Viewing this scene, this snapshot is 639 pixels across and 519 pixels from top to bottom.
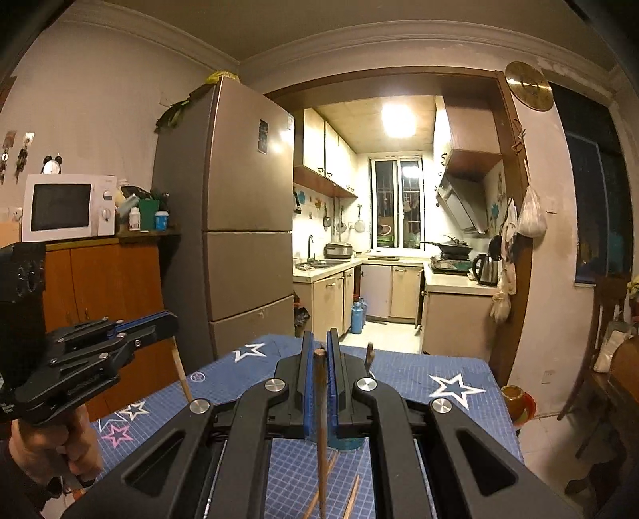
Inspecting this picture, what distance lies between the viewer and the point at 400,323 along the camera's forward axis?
292.6 centimetres

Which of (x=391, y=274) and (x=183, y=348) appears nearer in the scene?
(x=183, y=348)

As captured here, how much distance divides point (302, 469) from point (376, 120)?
2740 millimetres

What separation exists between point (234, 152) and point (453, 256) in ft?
5.915

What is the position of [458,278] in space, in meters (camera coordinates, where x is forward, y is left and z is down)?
(1.592, -1.021, 0.048)

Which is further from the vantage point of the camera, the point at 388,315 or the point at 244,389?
the point at 388,315

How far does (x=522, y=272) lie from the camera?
37.89 inches

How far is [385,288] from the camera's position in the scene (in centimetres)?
292.5

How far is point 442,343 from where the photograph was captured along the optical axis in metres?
1.414

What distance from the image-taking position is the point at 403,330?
2712 millimetres

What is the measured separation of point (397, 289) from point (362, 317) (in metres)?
0.566

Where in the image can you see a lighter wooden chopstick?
(320, 423)

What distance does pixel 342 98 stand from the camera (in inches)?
54.79

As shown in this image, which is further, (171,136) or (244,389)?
(171,136)

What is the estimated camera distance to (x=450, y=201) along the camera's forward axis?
2196 millimetres

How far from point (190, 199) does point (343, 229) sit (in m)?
2.761

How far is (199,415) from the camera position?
0.201 ft

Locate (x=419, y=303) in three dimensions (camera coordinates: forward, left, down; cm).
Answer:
(266.8, -116.0, 36.6)
